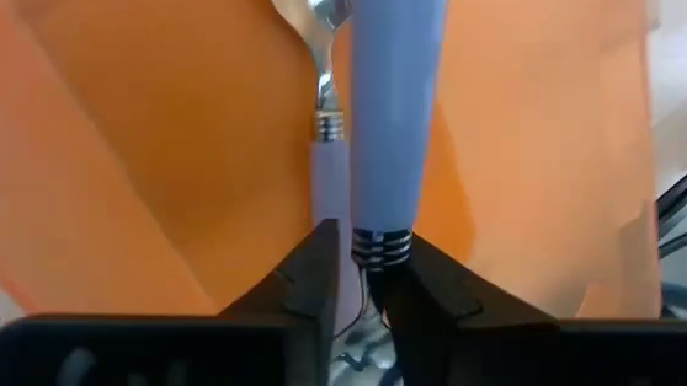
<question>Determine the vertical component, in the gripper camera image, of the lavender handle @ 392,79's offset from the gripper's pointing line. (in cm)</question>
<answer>4.6cm up</answer>
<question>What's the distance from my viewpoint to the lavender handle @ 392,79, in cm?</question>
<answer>6.8cm</answer>
